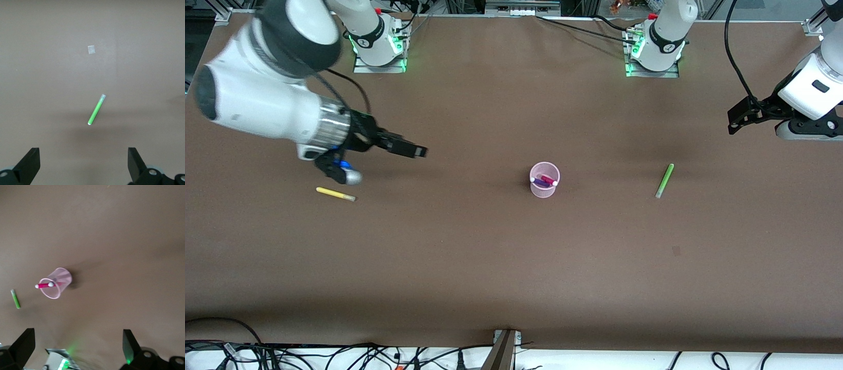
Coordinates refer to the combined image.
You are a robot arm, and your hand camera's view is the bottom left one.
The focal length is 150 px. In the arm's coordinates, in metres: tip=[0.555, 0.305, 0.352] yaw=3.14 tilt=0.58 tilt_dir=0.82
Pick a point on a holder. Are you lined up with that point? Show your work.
Holder: at (56, 283)
Where the gripper would land: (132, 242)
Offset right in the picture: about -0.232 m
Offset up in the picture: about -0.148 m
Picture right, in the arm's axes = (cos(yaw), sin(yaw)) = (cos(3.14), sin(3.14)) = (-1.000, 0.002)
Picture up, in the arm's axes = (-sin(yaw), cos(yaw)) = (-0.002, -1.000)
Move = offset right * picture right + offset up * picture up = -0.232 * (-1.000, 0.002) + (-0.148) * (-0.002, -1.000) = (0.232, 0.148) m
New position = tip + move = (0.555, 0.305) + (0.232, 0.148) = (0.787, 0.453) m
Distance to move = sqrt(0.232^2 + 0.148^2) = 0.275 m
Lined up (within 0.02 m)? 0.275 >= 0.02, so no
